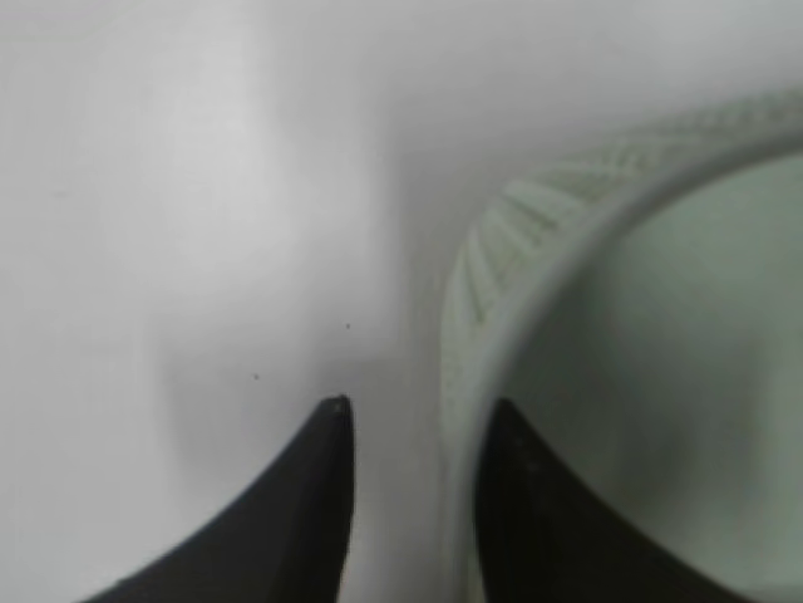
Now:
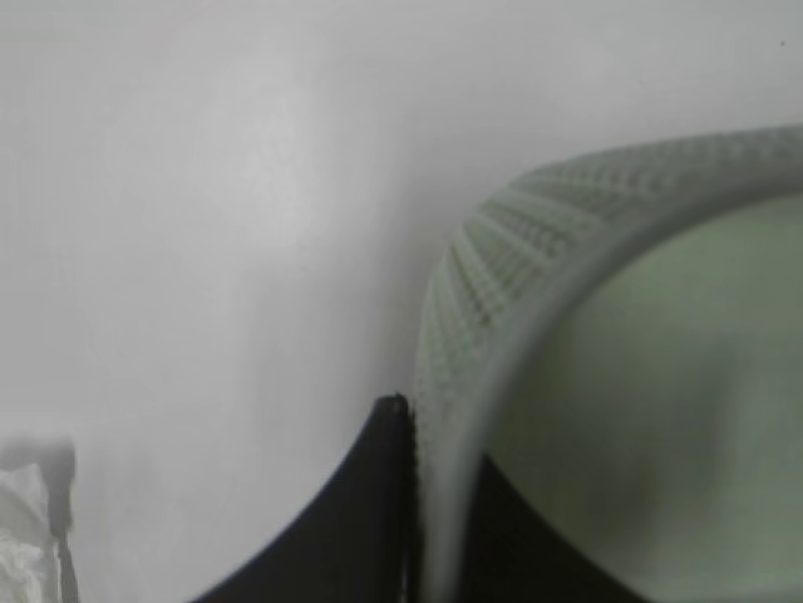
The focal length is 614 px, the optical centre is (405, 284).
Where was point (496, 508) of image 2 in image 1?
on the gripper
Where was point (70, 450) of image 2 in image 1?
out of view
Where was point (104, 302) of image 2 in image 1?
out of view
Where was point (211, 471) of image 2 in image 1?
out of view
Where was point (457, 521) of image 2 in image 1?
on the gripper
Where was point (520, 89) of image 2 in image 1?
out of view
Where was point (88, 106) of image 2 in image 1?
out of view
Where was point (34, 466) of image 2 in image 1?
out of view
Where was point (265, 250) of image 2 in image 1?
out of view
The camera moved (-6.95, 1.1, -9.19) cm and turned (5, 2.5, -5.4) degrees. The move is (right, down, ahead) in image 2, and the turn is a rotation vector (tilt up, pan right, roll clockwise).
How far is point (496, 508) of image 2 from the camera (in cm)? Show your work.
Match in image 1: it moves with the camera, so can't triangulate
Depth by eye: about 8.0 cm
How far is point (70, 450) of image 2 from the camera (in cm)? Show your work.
Match in image 1: out of view, so can't triangulate
Depth by eye: about 23.6 cm
